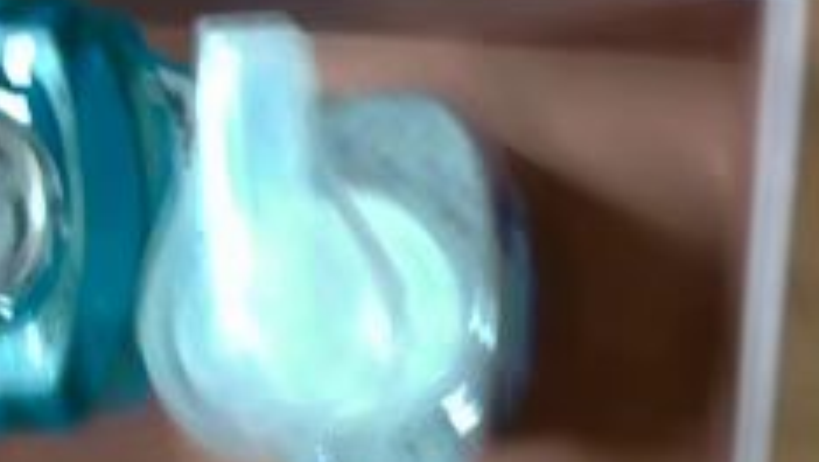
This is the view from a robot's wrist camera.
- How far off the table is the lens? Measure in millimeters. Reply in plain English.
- The camera is at 312 millimeters.
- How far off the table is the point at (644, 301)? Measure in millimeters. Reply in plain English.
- Its height is 0 millimeters.
